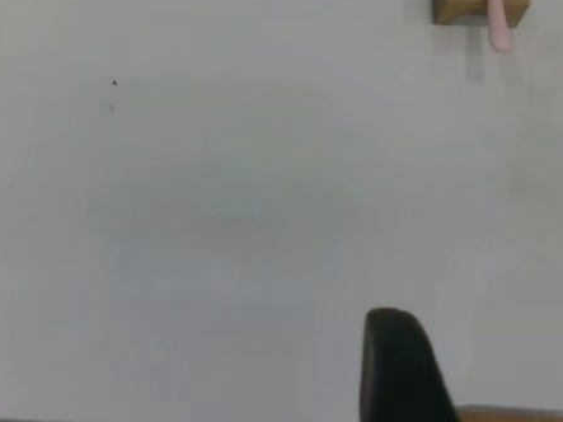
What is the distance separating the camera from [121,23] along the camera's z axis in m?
0.562

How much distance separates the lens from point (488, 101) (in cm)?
55.8

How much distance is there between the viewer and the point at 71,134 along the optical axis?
0.523 meters

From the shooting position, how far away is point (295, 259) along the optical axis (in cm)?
49.9

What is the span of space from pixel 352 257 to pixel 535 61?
20.8cm

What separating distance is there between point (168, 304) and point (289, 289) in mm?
76

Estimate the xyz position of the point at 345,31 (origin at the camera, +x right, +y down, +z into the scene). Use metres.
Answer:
(0.047, -0.133, 0.574)

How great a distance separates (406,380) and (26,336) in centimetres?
40.5

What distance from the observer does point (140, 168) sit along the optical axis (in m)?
0.516

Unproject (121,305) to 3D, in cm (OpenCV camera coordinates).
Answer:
(-9.9, 5.9, 47.8)

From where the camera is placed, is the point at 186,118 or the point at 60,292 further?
the point at 186,118

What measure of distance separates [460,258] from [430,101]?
0.118 metres

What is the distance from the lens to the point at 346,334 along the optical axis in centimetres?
48.2

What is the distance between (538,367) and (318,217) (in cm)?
16.0

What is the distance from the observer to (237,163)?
1.717 feet

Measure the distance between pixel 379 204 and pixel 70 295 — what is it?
20.7cm

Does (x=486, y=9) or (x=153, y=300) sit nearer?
(x=153, y=300)

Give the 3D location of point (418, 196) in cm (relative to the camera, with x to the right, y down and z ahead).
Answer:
(9.1, -1.0, 52.3)

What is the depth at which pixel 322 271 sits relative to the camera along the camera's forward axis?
0.497 metres

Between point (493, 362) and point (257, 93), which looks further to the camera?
point (257, 93)

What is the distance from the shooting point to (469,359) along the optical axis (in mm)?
482
